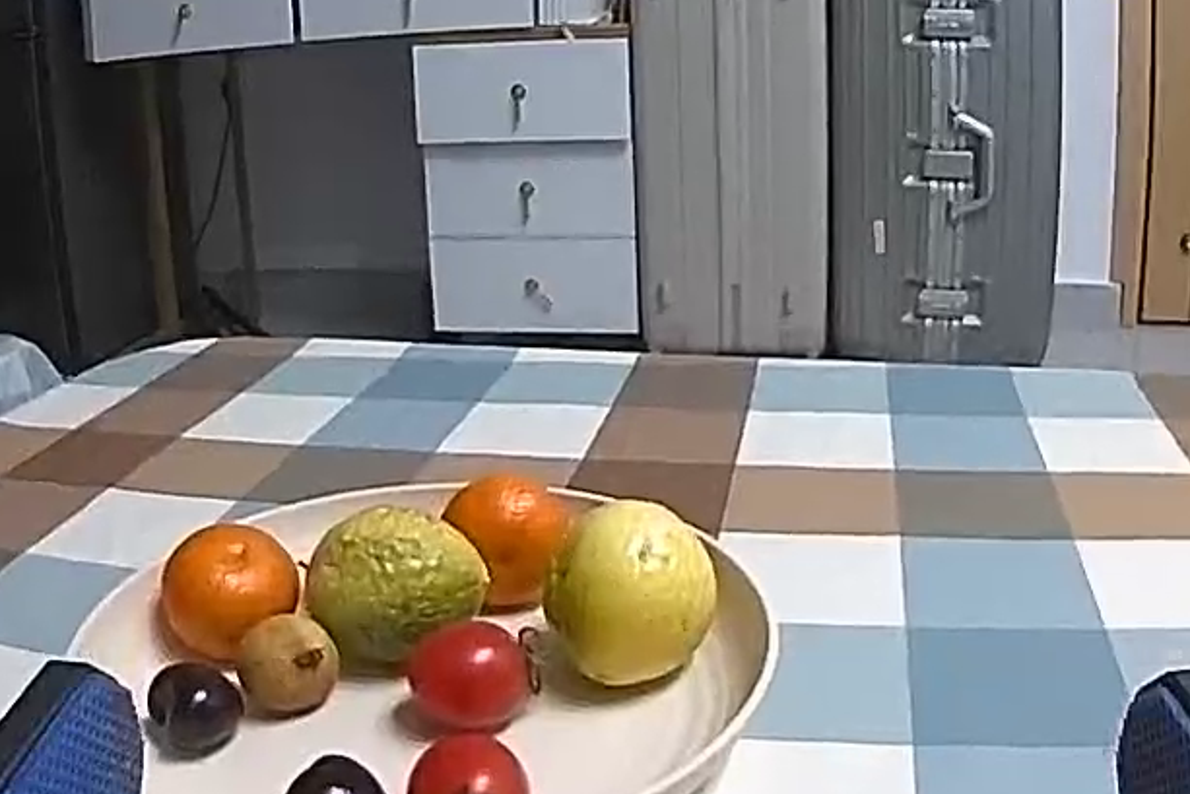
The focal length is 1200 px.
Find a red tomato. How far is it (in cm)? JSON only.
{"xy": [472, 793], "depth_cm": 25.0}
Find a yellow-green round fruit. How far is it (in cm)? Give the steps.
Pixel: (396, 573)
Edge pixels: (320, 625), (460, 534)
Size in pixels = sqrt((460 - 320)^2 + (625 - 534)^2) = 167 px
Physical size: about 4.8 cm
Distance = focal length * physical size / size in pixels = 1200 * 4.8 / 167 = 34.5 cm
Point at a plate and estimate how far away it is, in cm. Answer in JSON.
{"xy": [600, 767], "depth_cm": 29.4}
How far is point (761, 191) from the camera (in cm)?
181.0
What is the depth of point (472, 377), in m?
0.62
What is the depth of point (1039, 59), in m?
1.67
